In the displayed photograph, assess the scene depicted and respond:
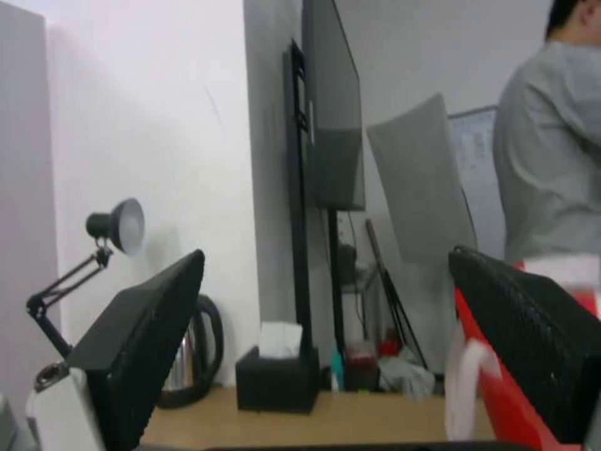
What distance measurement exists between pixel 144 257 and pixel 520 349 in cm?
114.4

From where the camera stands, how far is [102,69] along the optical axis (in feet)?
3.62

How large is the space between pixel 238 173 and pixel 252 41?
330mm

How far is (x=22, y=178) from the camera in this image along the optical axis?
3.662ft

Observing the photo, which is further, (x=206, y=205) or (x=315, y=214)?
(x=315, y=214)

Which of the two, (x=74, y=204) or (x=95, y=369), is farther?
(x=74, y=204)

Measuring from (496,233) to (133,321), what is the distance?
287.4 cm

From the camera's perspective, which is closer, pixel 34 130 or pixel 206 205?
pixel 206 205

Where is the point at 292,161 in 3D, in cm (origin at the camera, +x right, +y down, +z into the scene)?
(-2.9, -16.3, 100.5)

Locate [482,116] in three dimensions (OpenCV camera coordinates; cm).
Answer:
(148.5, -68.2, 247.4)

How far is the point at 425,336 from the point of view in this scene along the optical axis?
3196 mm

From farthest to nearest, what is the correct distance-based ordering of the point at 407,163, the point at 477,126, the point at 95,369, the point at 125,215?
1. the point at 477,126
2. the point at 407,163
3. the point at 125,215
4. the point at 95,369

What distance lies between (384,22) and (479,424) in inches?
118.05

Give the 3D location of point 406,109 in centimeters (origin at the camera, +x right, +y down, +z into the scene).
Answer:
(100.5, -84.5, 290.3)

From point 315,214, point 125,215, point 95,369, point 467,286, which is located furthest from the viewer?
point 315,214

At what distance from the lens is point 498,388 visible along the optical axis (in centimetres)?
32.1

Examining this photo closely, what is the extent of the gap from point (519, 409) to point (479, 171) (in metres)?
2.56

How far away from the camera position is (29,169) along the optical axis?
3.712 feet

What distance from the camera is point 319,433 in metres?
0.69

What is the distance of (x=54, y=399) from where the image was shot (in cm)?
6.2

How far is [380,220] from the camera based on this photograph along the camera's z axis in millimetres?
3103

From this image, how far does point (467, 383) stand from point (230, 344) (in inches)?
30.16

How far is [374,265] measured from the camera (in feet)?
9.20
